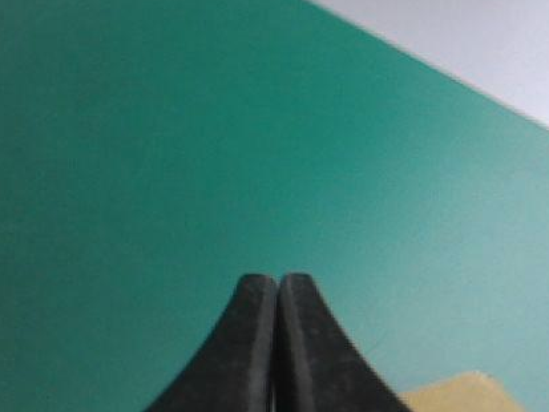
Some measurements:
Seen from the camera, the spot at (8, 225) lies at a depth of 22.3 inches.
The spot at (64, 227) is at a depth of 22.3 inches.
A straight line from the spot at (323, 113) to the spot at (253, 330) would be 22.0 inches long.
